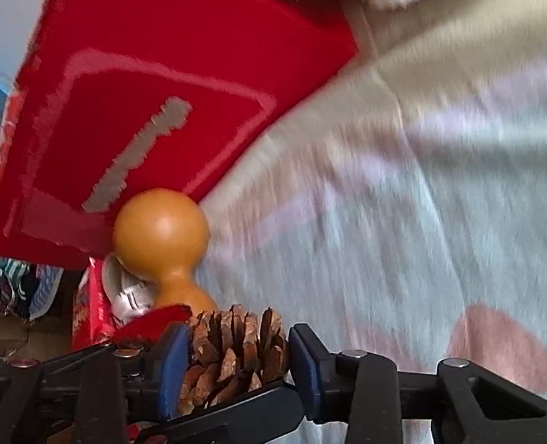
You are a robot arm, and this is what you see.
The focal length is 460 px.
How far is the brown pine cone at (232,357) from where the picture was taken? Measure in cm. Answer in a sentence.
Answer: Along the camera's viewing axis, the brown pine cone at (232,357) is 14.7 centimetres out.
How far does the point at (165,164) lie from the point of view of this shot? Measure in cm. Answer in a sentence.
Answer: The point at (165,164) is at a depth of 25.4 centimetres.
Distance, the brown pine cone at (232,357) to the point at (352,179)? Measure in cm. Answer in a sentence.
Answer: A string stretched from the brown pine cone at (232,357) to the point at (352,179) would measure 9.0 centimetres.
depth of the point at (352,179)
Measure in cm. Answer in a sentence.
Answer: The camera is separated from the point at (352,179) by 19.3 centimetres.
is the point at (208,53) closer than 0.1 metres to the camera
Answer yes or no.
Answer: No.
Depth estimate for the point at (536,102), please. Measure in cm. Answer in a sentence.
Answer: The point at (536,102) sits 13.0 centimetres from the camera.
